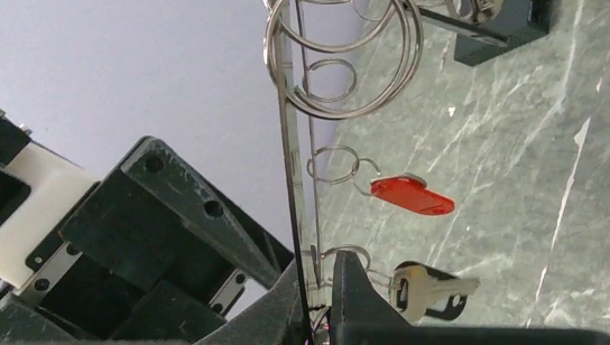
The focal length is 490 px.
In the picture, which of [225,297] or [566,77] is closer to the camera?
[225,297]

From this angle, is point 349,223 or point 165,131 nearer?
point 349,223

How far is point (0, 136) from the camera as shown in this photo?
0.209 m

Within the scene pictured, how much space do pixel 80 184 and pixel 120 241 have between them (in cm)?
3.4

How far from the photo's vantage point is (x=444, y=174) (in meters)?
0.496

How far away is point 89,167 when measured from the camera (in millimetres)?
734

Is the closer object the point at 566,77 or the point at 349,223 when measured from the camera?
the point at 566,77

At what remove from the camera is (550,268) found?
0.341 m

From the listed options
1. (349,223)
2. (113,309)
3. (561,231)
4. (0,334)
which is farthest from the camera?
(349,223)

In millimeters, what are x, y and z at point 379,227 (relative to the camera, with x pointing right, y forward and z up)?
(94, 601, -70)

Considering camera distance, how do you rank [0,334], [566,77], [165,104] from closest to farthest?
[0,334] < [566,77] < [165,104]

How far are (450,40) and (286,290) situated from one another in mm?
504

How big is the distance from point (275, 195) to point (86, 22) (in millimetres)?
370

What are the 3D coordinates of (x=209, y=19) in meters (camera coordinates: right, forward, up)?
(-0.142, 0.761, 0.230)

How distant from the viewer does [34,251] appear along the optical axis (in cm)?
22.8

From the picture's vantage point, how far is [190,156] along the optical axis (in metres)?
0.777

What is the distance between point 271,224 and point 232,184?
0.314 feet

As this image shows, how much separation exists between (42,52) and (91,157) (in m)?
0.154

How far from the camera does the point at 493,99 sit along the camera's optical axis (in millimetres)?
449

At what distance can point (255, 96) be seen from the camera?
0.796 m

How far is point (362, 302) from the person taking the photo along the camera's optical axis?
9.3 cm

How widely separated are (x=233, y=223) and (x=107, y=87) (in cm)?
58.1

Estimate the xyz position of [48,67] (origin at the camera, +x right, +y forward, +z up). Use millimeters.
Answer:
(-349, 706, 143)
